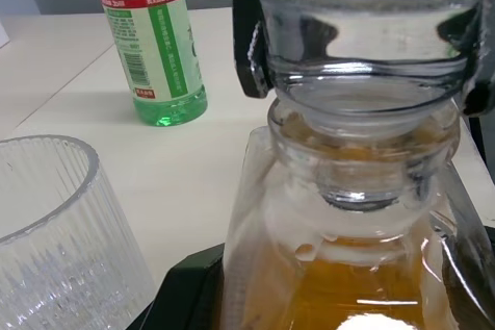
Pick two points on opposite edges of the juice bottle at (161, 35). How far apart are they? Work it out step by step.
Real size ≈ 6.1 cm
Edge pixels: (116, 45), (191, 30)
Size in the image = √((191 - 116)² + (45 - 30)²) = 76 px
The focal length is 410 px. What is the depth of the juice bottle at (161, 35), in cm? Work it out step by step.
Distance from the camera = focal length · real size / size in the image = 410 · 6.1 / 76 = 32.9 cm
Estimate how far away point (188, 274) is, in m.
0.073
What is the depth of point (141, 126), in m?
0.373
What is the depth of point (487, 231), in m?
0.082
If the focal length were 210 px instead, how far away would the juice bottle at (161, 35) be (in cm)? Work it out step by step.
Distance from the camera = focal length · real size / size in the image = 210 · 6.1 / 76 = 16.9 cm
